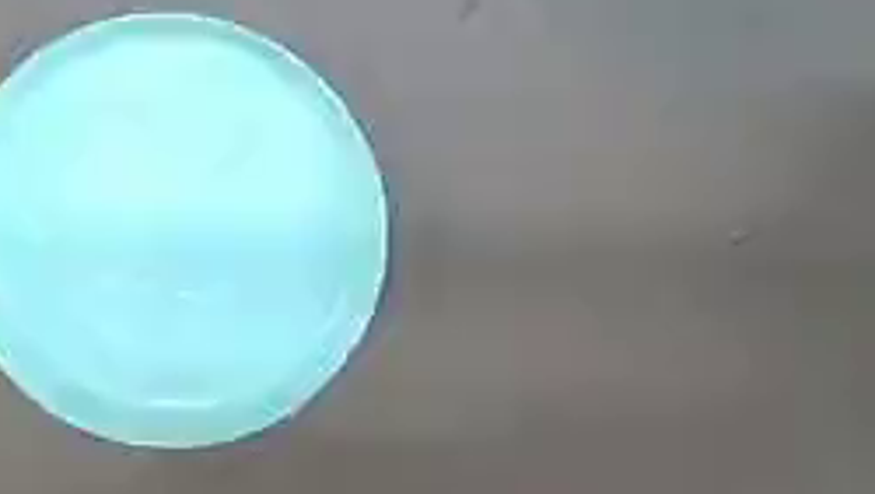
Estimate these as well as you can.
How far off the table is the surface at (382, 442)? 0.000 meters
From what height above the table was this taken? 0.579 meters
